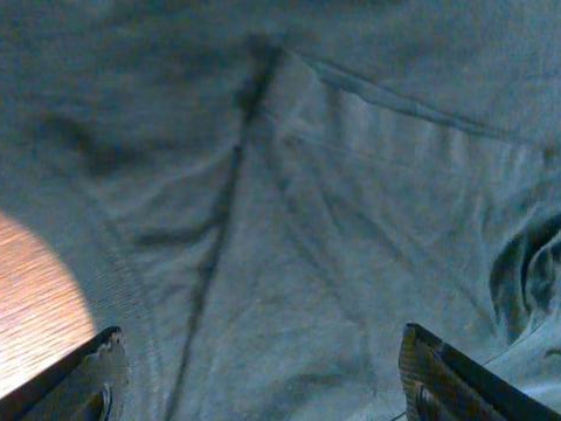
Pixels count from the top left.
Prompt: Give the depth of the surface at (2, 370) relative to the camera.
Response: The surface at (2, 370) sits 147 mm from the camera.

Prompt: Estimate the distance that separates the surface at (2, 370) and the surface at (239, 375).
Response: The direct distance between the surface at (2, 370) and the surface at (239, 375) works out to 99 mm.

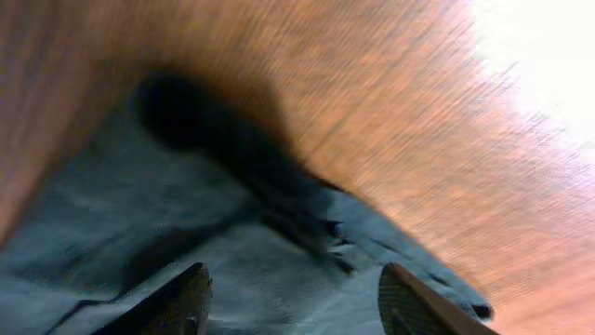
Prompt: Give the depth of the surface at (78, 76) relative to the camera.
Response: The surface at (78, 76) sits 95 mm from the camera.

Prompt: Estimate the distance that separates the surface at (14, 207) and the surface at (488, 147).
Response: The direct distance between the surface at (14, 207) and the surface at (488, 147) works out to 201 mm.

